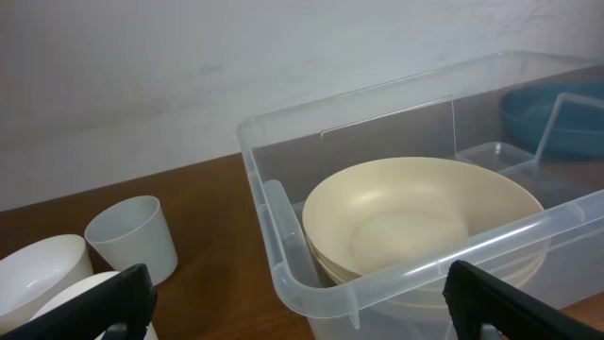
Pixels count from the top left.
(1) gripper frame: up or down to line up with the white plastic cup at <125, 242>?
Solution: down
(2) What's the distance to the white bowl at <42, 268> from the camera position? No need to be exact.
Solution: 0.37 metres
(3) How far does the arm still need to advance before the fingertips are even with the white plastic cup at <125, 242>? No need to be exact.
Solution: 0.16 metres
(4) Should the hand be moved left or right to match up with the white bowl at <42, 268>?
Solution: left
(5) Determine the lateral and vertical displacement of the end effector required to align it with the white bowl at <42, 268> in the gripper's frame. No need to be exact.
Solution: 0.32 metres to the left, 0.20 metres down
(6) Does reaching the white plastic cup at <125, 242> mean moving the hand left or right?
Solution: left
